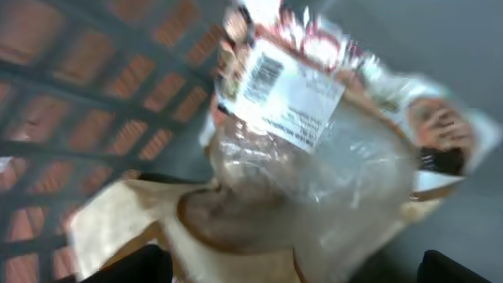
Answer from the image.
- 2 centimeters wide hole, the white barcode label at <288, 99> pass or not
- No.
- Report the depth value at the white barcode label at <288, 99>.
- It's roughly 0.144 meters from the lens.
